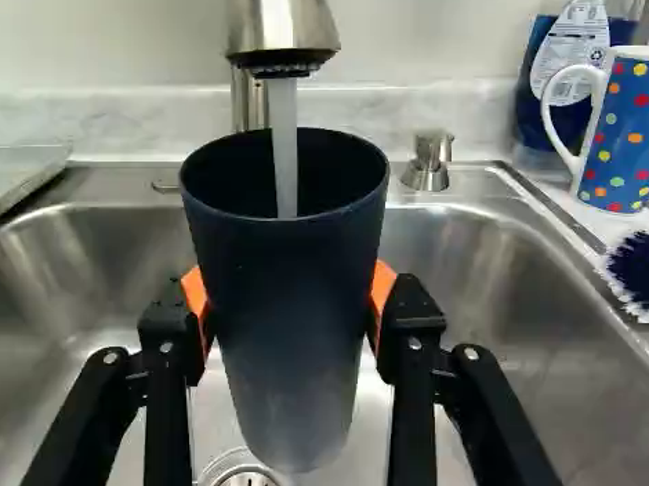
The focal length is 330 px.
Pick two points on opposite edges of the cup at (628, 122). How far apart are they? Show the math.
Physical size ≈ 15.3 cm
Edges: (628, 46), (628, 213)
Size in pixels = 213 - 46 = 167 px
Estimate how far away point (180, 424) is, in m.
0.10
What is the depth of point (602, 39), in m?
0.32
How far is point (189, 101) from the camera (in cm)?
43.5
